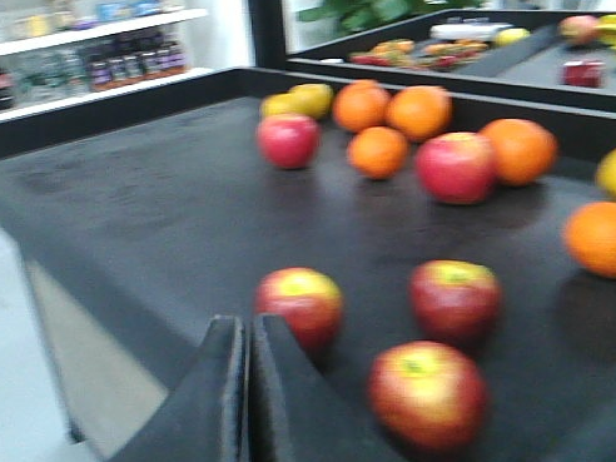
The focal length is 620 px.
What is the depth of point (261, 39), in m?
1.488
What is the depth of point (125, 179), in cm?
105.2
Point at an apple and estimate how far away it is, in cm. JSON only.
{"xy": [455, 164], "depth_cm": 78.0}
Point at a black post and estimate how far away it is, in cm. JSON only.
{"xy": [274, 51], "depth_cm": 150.3}
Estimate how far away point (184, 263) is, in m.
0.749
